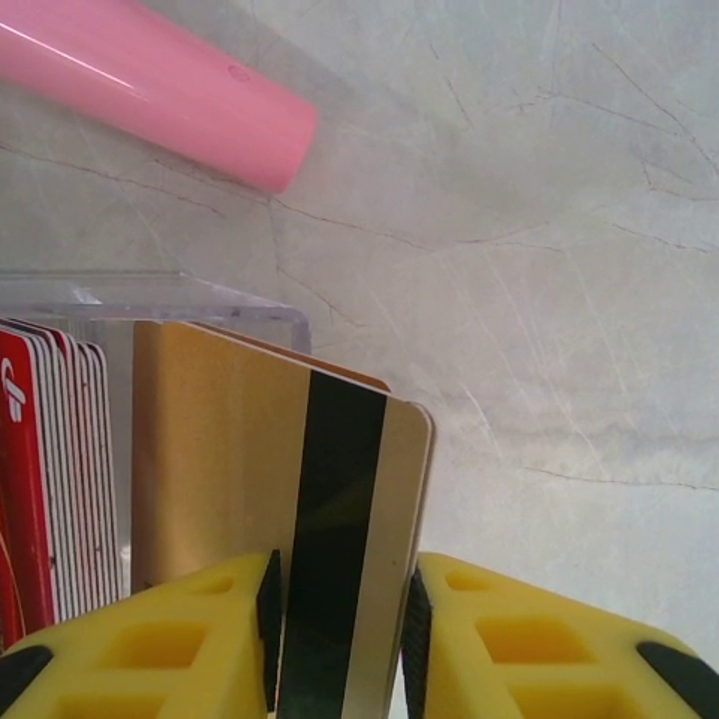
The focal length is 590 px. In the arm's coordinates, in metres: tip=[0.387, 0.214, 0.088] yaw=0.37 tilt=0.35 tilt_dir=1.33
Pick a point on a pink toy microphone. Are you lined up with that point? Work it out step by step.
Pink toy microphone: at (107, 59)
Spot straight below the gripper: (340, 583)
Error right in the image ≈ -0.036 m
Error up in the image ≈ 0.091 m
Image right, in the arm's axes = (cos(yaw), sin(yaw)) = (cos(0.37), sin(0.37)) = (0.932, 0.362)
Image up, in the arm's axes = (-sin(yaw), cos(yaw)) = (-0.362, 0.932)
Move = error right · image right + error up · image up = -0.036 · (0.932, 0.362) + 0.091 · (-0.362, 0.932) = (-0.066, 0.072) m
New position = tip + move = (0.387, 0.214) + (-0.066, 0.072) = (0.321, 0.286) m
Distance to move = √((-0.066)² + 0.072²) = 0.098 m
Lined up (within 0.02 m)? 0.098 ≥ 0.02, so no
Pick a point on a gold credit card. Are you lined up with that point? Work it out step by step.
Gold credit card: at (270, 448)
Spot straight below the gripper: (340, 583)
Error right in the image ≈ -0.010 m
Error up in the image ≈ 0.022 m
Image right, in the arm's axes = (cos(yaw), sin(yaw)) = (cos(0.37), sin(0.37)) = (0.932, 0.362)
Image up, in the arm's axes = (-sin(yaw), cos(yaw)) = (-0.362, 0.932)
Move = error right · image right + error up · image up = -0.010 · (0.932, 0.362) + 0.022 · (-0.362, 0.932) = (-0.017, 0.017) m
New position = tip + move = (0.387, 0.214) + (-0.017, 0.017) = (0.370, 0.231) m
Distance to move = √((-0.017)² + 0.017²) = 0.024 m
Lined up (within 0.02 m)? 0.024 ≥ 0.02, so no
